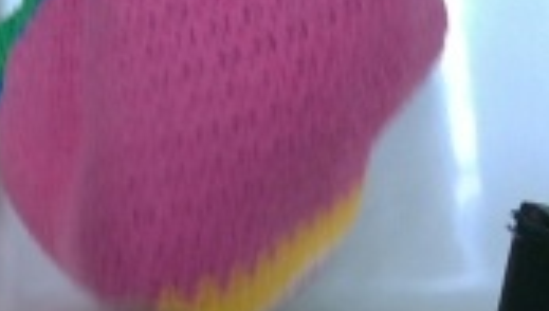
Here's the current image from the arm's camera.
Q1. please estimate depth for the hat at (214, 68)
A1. 14.2 cm.

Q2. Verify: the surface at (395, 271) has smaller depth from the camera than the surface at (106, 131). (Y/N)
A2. N.

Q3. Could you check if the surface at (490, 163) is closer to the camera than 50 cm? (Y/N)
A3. Y.

